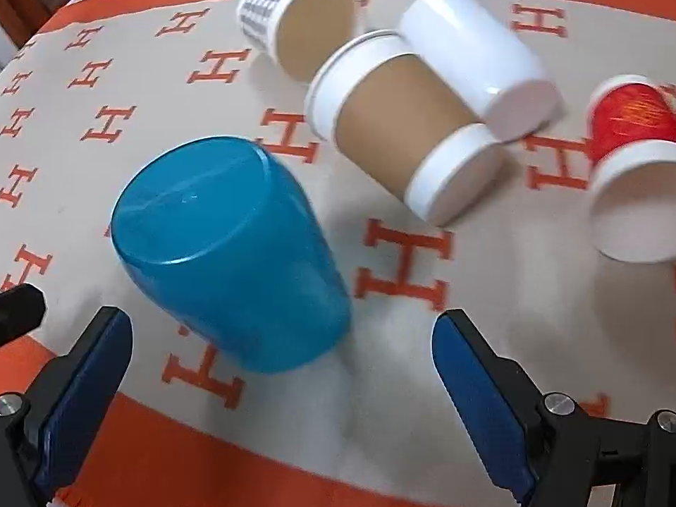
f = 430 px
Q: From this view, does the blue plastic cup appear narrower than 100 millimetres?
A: yes
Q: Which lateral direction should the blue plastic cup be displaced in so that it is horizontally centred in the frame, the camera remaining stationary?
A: right
